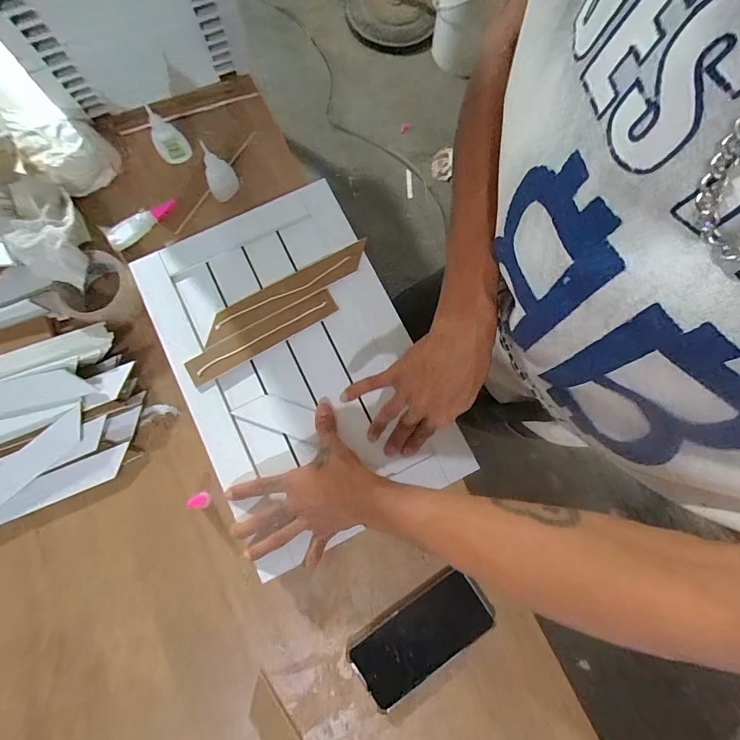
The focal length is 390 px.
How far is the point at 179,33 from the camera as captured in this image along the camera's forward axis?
507 millimetres

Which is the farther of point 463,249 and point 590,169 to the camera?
point 463,249

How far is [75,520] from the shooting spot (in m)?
0.475

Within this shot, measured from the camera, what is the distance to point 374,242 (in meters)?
1.514

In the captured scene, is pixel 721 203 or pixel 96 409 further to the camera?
pixel 96 409

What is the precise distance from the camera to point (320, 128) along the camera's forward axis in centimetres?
158.5

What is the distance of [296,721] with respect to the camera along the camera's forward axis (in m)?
0.446

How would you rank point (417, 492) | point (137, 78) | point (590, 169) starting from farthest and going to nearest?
point (137, 78) > point (417, 492) > point (590, 169)

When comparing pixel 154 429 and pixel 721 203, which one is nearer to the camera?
pixel 721 203

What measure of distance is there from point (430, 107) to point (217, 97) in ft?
4.555

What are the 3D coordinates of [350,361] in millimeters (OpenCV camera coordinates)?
(-25, -10, 481)

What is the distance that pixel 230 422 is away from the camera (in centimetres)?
46.0

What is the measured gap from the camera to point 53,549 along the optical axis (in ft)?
1.545

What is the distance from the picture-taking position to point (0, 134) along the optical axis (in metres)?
0.450

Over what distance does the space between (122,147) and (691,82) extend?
0.671 metres

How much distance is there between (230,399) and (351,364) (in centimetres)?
15.0

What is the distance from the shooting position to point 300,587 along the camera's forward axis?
0.468m

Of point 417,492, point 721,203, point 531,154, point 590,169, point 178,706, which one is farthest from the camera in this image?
point 178,706

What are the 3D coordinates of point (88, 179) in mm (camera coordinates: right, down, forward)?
(-385, -261, 532)

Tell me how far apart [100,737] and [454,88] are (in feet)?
7.065

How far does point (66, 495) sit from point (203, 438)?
18.6 centimetres

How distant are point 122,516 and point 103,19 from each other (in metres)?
0.594

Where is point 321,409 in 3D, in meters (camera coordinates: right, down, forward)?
(-0.057, 0.047, 0.456)
